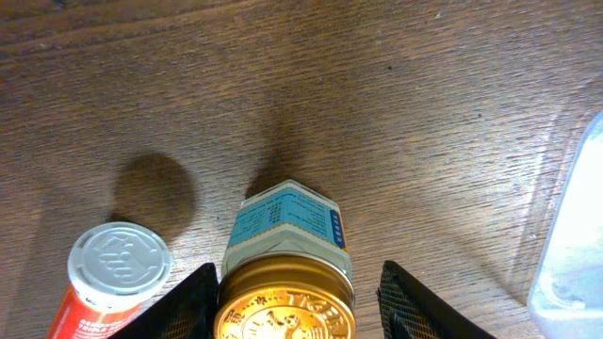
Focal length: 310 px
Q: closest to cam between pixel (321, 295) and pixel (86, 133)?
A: Pixel (321, 295).
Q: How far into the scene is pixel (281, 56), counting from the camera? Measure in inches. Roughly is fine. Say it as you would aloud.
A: Four inches.
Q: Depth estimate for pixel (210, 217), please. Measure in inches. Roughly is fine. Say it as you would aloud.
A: Five inches.
